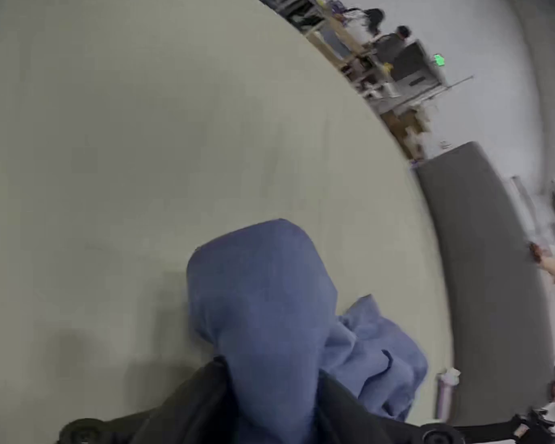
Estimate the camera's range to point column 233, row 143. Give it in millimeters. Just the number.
249
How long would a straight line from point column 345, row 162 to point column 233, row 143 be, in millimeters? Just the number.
246
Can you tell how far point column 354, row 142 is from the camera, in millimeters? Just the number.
507
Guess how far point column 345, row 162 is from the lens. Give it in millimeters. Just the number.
418
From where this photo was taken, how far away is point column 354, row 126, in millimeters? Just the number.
569
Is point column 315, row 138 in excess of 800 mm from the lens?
No.
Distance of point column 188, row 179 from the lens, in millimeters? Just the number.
197
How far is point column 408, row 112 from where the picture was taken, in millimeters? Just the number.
4817
